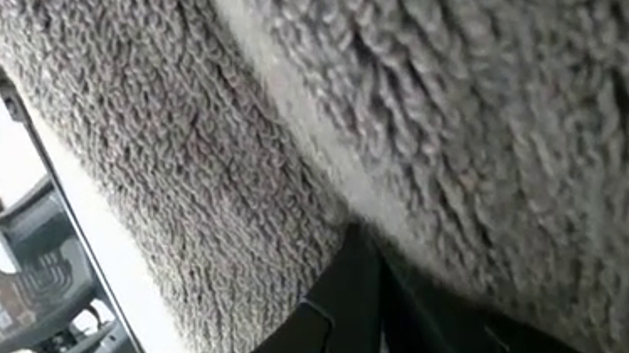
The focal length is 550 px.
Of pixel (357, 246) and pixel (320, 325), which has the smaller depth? pixel (320, 325)
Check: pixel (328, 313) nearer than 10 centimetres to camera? yep
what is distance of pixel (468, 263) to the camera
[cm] approximately 7.6 centimetres
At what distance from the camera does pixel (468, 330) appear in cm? approximately 6.6 centimetres
